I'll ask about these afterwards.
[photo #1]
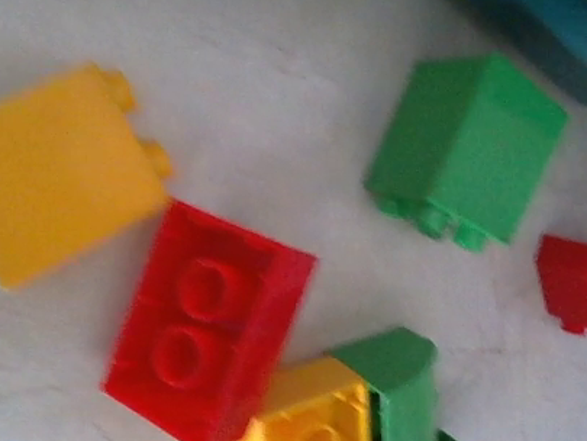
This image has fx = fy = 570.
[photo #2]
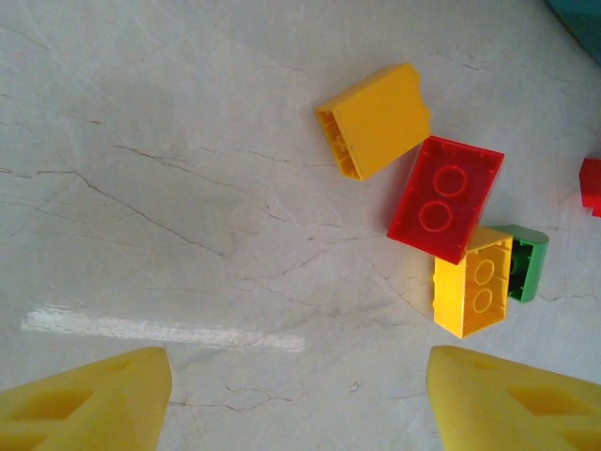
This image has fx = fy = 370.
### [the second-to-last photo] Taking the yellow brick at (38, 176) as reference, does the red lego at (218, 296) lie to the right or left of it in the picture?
Right

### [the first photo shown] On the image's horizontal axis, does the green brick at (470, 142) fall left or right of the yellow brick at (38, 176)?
Right

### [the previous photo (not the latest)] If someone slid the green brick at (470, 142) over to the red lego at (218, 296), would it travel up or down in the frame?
Down

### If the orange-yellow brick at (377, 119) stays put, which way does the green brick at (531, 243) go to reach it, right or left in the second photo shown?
Left

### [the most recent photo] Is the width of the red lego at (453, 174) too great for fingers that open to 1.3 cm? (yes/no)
Yes

